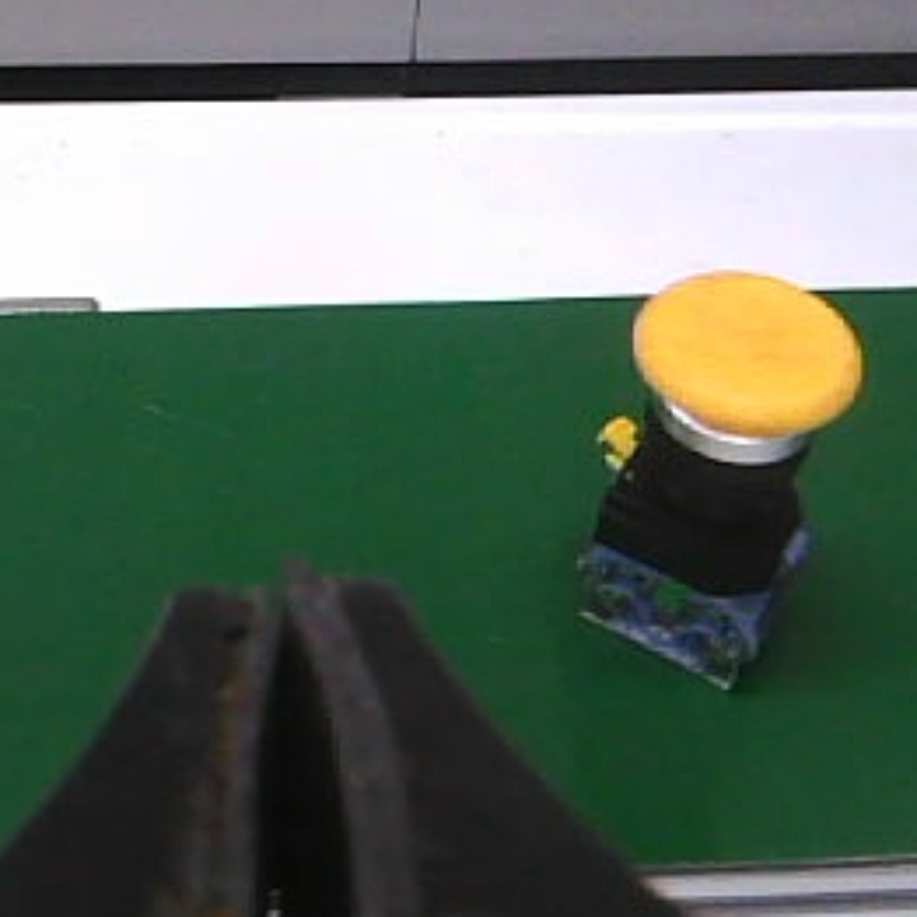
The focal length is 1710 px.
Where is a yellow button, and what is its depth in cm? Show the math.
Position in the image: (750, 355)
Edges: (635, 355), (859, 355)
Size in pixels = 859 - 635 = 224 px
Actual size: about 3.8 cm
Depth = focal length * actual size / size in pixels = 1710 * 3.8 / 224 = 29.0 cm
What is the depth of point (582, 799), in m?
0.313
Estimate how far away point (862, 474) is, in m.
0.373
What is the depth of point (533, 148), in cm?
57.2
